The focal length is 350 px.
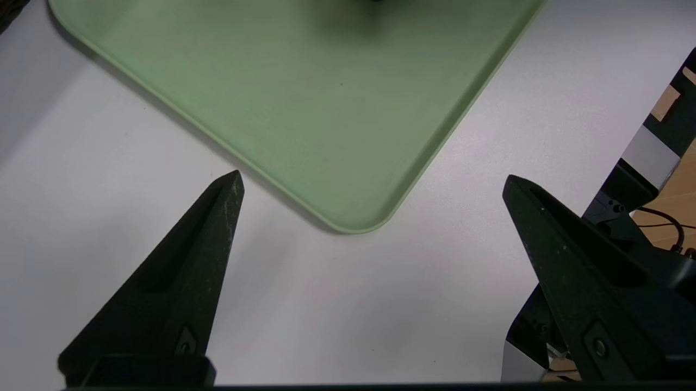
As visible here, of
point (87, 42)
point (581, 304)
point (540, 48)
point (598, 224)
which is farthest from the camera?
point (598, 224)

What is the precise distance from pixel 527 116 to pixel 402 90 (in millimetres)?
110

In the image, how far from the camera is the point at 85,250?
0.23 meters

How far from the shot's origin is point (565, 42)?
0.29 meters

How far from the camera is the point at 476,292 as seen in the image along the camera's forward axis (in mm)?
281

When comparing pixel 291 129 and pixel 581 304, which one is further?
pixel 291 129

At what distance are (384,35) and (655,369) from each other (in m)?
0.25

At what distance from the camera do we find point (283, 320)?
254 mm

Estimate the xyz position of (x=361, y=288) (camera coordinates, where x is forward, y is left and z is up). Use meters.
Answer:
(0.264, -0.011, -0.068)

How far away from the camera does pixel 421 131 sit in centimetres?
26.9

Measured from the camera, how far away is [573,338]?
8.8 cm

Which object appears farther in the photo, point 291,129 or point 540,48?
point 540,48

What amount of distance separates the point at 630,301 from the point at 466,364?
0.782 feet

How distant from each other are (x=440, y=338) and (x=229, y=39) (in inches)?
10.73

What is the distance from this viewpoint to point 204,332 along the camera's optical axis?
3.39 inches

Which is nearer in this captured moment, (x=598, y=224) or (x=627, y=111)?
(x=627, y=111)

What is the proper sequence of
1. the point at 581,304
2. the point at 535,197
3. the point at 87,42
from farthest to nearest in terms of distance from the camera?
the point at 87,42, the point at 535,197, the point at 581,304

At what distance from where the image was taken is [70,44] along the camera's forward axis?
22.7 centimetres

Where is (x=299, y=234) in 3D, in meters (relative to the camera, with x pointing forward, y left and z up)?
(0.255, 0.034, -0.027)

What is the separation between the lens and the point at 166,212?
0.784 ft

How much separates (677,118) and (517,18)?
33.1 cm

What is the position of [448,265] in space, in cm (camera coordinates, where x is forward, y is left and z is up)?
(27.6, -8.0, -5.3)

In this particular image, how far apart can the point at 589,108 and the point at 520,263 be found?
0.480 ft
